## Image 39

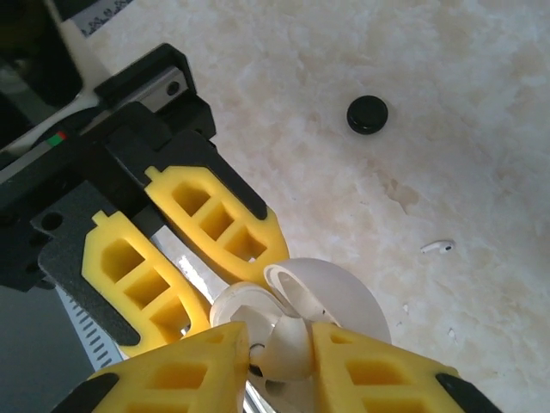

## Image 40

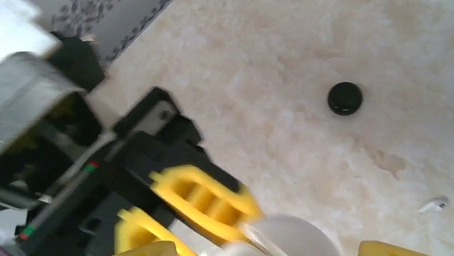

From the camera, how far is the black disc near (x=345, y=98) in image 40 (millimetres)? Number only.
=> 467
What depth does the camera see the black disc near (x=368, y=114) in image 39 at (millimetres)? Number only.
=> 408
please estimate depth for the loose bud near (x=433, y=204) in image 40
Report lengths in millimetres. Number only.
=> 404
